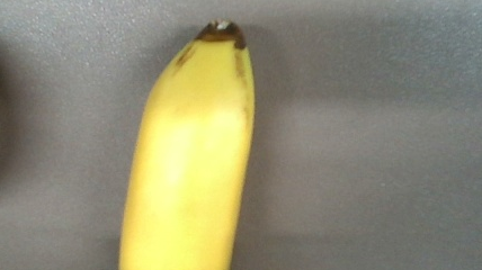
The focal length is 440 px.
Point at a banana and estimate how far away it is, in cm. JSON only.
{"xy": [197, 124], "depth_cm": 12.0}
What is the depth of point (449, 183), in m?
0.160
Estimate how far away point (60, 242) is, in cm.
18.1
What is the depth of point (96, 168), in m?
0.171
